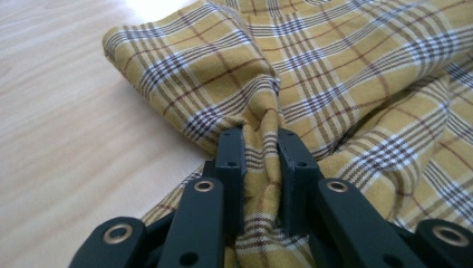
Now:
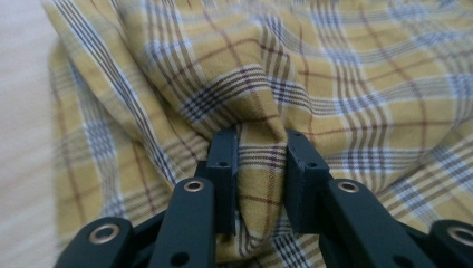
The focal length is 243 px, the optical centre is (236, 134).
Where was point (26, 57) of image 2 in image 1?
[11, 95]
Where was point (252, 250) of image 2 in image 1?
out of view
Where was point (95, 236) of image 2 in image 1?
on the gripper
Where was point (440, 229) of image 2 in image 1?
on the gripper
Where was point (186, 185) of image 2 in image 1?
on the gripper
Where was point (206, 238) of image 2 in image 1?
on the gripper
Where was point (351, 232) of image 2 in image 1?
on the gripper
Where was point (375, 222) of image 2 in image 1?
on the gripper
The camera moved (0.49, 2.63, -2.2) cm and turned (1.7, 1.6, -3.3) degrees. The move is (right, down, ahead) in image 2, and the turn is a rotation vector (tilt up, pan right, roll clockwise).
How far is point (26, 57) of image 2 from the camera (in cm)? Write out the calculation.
Same point in image 1: (11, 95)
Lens distortion: small
Corrected for the turn = (11, 95) rotated by (-1.7, -1.6, 3.3) degrees = (2, 88)
Parallax in y = 88 - 57 = 31 px
Pixels from centre = 88 - 134 = -46 px
Depth = (focal length * move down - pixels from centre * move ahead) / parallax = (243 * 2.63 - (-46) * (-2.2)) / 31 = (639.09 - 101.2) / 31 = 537.89 / 31 = 17.4 cm
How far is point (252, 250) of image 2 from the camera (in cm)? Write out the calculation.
Same point in image 1: out of view, so can't triangulate
Estimated depth: about 8.1 cm
